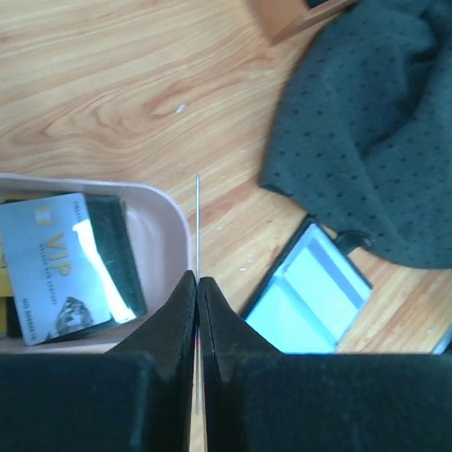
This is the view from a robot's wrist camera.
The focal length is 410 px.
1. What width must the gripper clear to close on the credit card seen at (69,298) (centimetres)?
around 5.4 cm
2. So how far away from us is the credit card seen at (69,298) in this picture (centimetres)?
around 25.4 cm
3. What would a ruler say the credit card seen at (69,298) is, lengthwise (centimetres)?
around 8.5 cm
